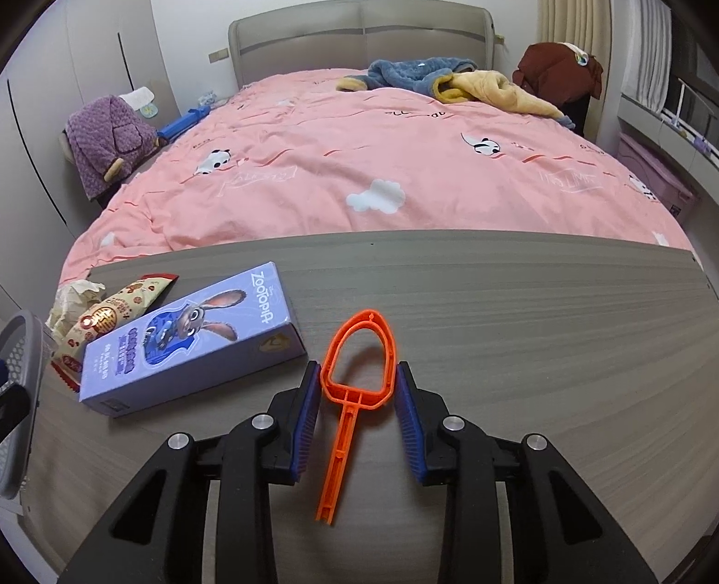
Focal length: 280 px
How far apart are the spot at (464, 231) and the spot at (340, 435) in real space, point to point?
Approximately 0.162 meters
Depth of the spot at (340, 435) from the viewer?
Approximately 0.110 meters
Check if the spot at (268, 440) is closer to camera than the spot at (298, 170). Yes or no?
Yes
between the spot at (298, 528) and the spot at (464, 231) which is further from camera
The spot at (464, 231)
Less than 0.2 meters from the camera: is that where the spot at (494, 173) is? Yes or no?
No
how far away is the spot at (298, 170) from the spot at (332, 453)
Approximately 0.420 meters
